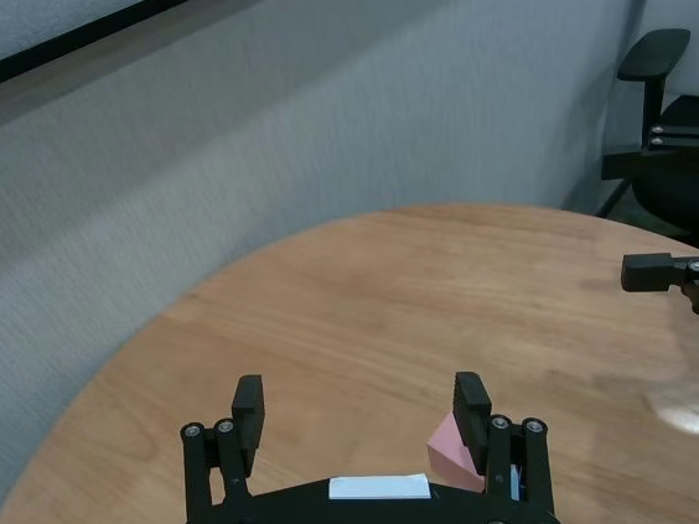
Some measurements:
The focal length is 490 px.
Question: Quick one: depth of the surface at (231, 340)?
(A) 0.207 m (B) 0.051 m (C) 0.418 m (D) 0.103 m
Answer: C

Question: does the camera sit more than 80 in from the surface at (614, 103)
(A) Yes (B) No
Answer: B

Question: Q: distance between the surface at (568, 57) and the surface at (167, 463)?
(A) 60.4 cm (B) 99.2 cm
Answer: B

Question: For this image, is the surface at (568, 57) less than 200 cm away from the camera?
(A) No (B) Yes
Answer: B

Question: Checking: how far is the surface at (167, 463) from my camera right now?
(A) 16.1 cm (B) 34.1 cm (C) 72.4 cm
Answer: B

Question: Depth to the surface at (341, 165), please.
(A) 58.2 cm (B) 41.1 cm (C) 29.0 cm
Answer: A

